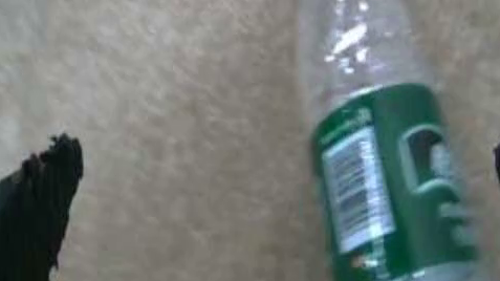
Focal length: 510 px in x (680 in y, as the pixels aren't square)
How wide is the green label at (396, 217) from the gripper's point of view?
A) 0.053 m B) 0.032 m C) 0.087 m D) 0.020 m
A)
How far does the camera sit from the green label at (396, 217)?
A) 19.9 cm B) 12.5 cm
A)
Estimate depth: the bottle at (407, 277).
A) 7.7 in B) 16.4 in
A)
